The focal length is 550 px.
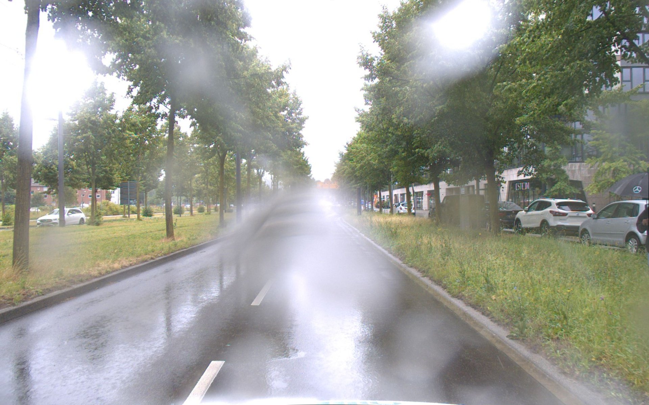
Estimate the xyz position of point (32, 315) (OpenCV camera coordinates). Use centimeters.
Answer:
(-403, 150, 741)

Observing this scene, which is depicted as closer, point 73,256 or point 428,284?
point 428,284

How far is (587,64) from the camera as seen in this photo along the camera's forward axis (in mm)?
9482

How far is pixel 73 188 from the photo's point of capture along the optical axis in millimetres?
61481

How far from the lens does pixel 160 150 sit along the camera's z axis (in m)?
52.1

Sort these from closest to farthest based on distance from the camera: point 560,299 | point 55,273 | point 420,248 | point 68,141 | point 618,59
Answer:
point 560,299 → point 55,273 → point 618,59 → point 420,248 → point 68,141

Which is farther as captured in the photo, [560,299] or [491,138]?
[491,138]

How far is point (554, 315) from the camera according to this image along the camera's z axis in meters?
6.24

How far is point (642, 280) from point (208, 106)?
52.8 ft

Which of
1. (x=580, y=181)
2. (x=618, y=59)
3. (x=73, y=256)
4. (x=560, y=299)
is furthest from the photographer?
(x=580, y=181)

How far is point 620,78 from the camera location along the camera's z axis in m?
10.5

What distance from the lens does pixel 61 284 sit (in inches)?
351

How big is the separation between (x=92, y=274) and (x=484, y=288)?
22.9 feet

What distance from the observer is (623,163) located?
4582cm

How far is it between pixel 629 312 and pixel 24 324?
737 centimetres

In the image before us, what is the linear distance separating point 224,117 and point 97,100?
22459 mm

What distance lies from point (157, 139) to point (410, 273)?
137 feet

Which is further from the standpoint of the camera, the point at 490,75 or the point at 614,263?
the point at 490,75

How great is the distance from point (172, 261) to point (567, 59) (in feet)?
34.4

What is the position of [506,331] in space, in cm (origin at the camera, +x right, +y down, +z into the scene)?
(205, 147, 631)

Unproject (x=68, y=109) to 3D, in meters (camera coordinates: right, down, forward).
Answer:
(-18.73, -6.17, 39.13)

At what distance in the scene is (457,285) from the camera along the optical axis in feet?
29.7

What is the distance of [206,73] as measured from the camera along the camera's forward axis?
61.7 feet
